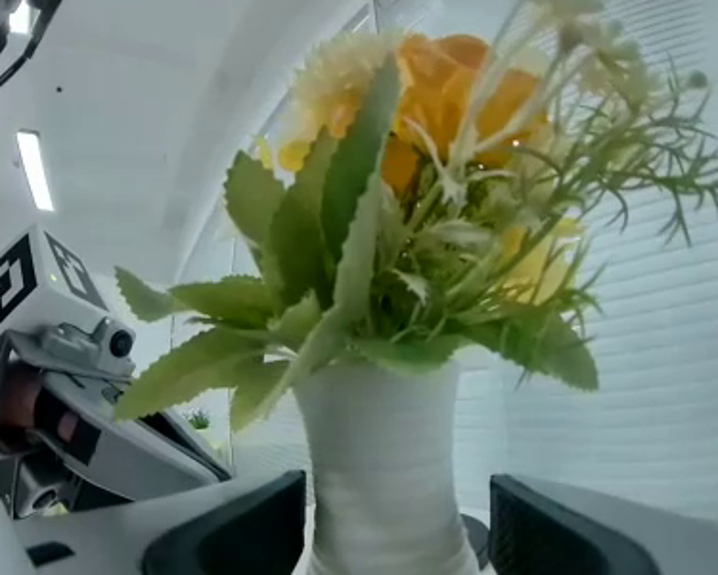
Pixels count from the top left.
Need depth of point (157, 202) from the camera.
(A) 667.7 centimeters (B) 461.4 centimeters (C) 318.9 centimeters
C
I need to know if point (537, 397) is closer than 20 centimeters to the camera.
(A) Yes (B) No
B
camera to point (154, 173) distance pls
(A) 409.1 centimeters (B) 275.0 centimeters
B
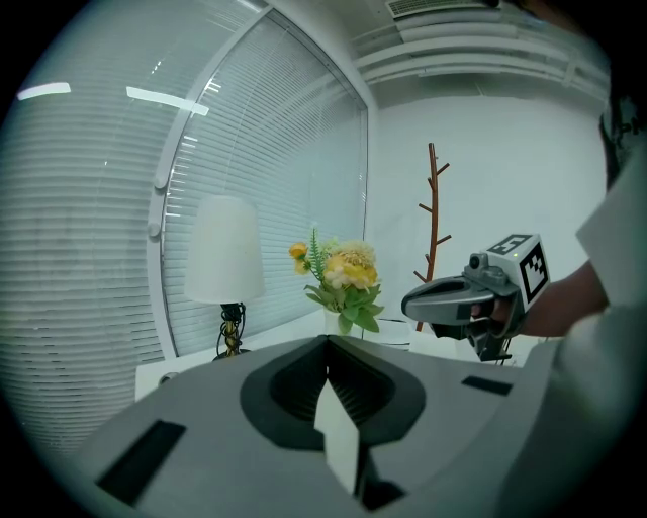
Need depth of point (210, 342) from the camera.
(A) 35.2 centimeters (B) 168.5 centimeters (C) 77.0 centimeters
A
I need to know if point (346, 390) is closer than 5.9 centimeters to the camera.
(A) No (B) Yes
A
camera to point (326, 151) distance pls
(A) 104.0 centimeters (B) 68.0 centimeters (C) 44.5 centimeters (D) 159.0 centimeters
B
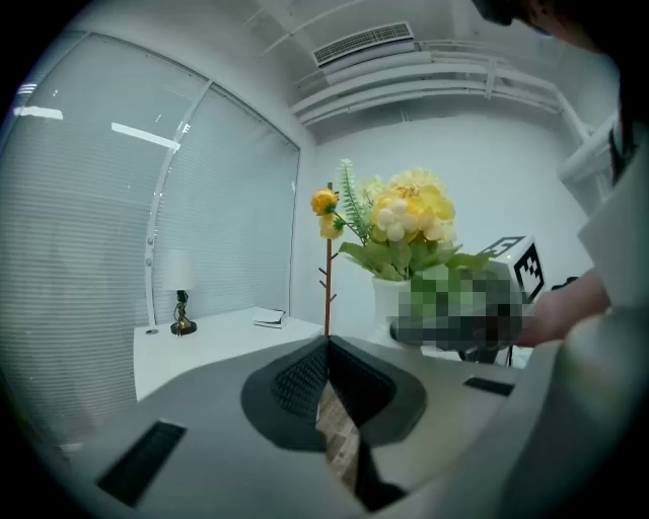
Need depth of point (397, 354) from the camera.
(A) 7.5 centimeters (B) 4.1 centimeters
A
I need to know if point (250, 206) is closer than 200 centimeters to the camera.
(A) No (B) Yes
B
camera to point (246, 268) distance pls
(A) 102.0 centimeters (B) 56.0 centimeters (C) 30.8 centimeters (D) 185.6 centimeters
A
